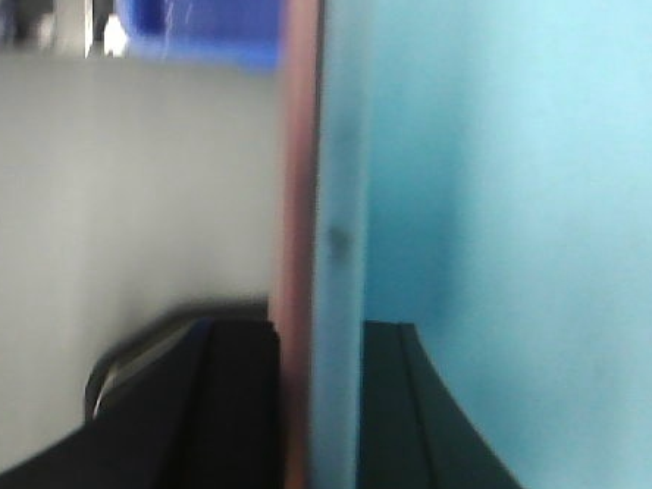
[INFO] farther from camera (the point at x=82, y=290 vs the point at x=491, y=382): The point at x=82, y=290
[INFO] more distant of the plain pale grey floor near x=28, y=204 / the point at x=419, y=66: The plain pale grey floor near x=28, y=204
[INFO] closer: the point at x=94, y=247 or the point at x=598, y=38: The point at x=598, y=38
[INFO] depth to the point at x=567, y=207: 19 cm
[INFO] Euclidean the point at x=593, y=265–the plain pale grey floor near x=28, y=204: 93 cm
